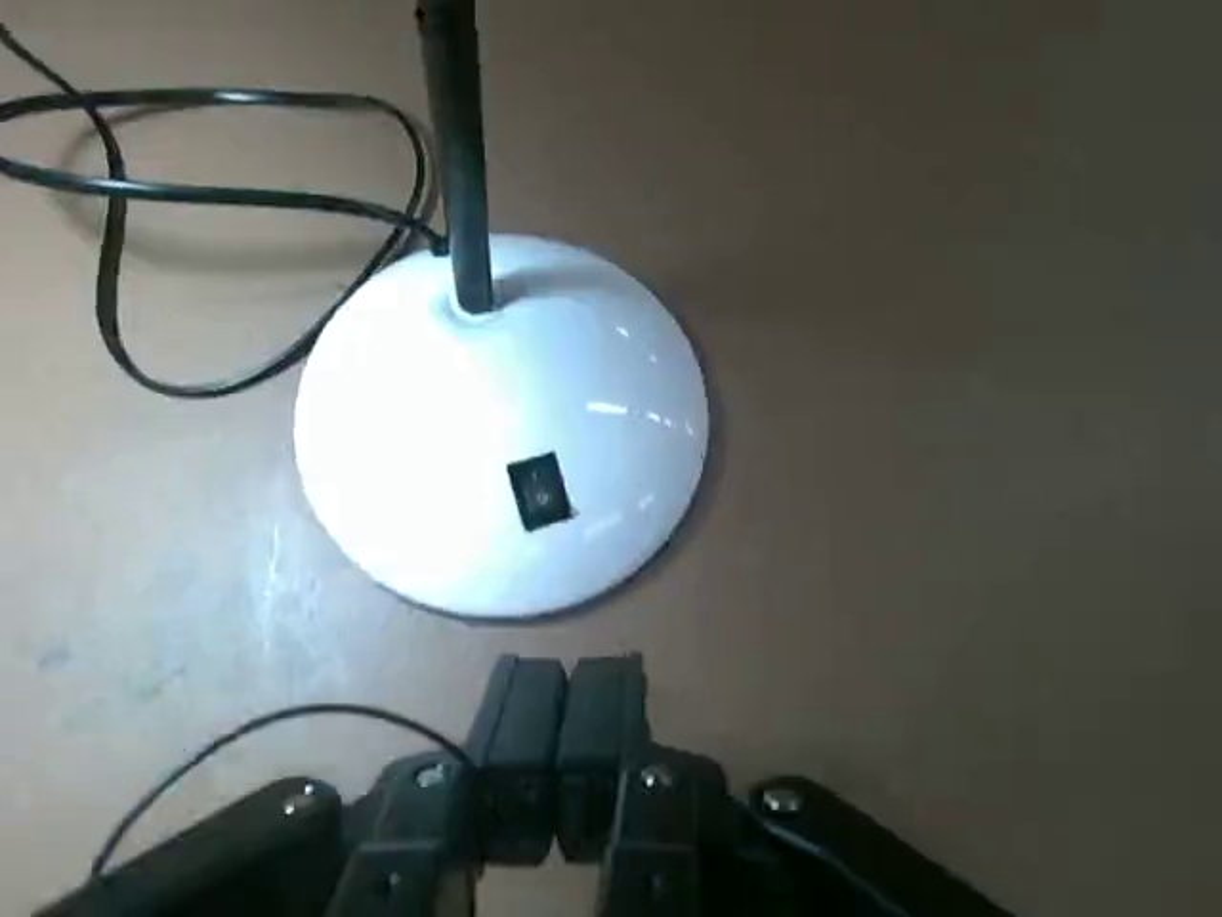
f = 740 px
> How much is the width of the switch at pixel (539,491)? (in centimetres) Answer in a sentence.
The switch at pixel (539,491) is approximately 1.6 cm in width.
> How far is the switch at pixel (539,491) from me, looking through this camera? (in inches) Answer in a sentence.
Along the camera's viewing axis, the switch at pixel (539,491) is 9.5 in out.
